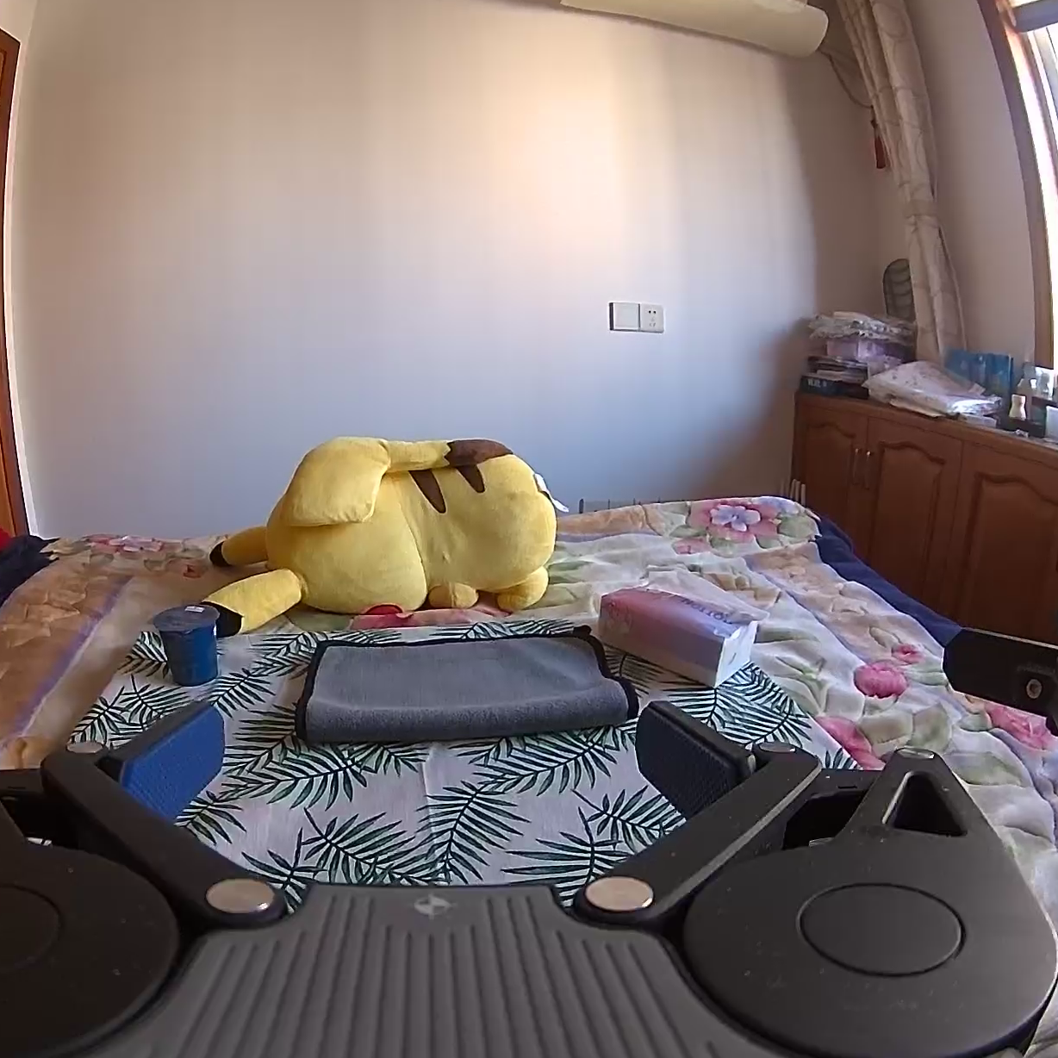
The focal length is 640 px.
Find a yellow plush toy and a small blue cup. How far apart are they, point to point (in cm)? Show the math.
Yellow plush toy: at (420, 536), depth: about 83.1 cm
Small blue cup: at (188, 644), depth: about 59.4 cm
Difference across the image: about 25.0 cm
Depth difference = 83.1 - 59.4 = 23.7 cm
Total distance = sqrt(difference across the image^2 + depth difference^2) = sqrt(25.0^2 + 23.7^2) = 34.4 cm
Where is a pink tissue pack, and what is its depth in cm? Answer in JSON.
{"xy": [679, 635], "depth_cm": 61.1}
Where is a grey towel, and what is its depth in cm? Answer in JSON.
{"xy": [463, 687], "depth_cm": 59.2}
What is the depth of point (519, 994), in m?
0.047
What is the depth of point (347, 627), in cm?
77.9
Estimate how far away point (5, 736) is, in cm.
50.9
